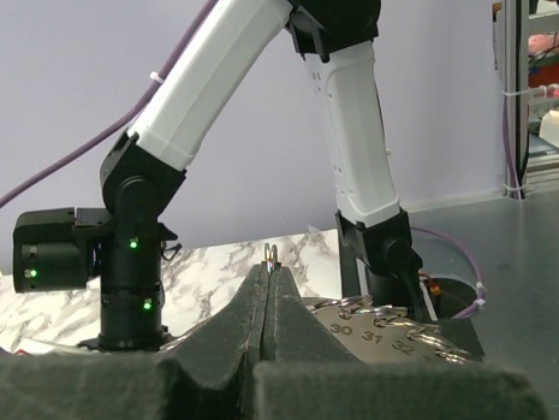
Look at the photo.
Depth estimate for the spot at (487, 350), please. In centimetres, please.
51.4 centimetres

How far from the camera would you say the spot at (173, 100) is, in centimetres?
40.4 centimetres

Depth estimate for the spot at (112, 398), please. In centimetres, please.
3.2 centimetres

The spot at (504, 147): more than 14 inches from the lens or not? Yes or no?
Yes

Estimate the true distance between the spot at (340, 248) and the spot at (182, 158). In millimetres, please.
425 millimetres

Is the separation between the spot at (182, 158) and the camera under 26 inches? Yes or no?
Yes

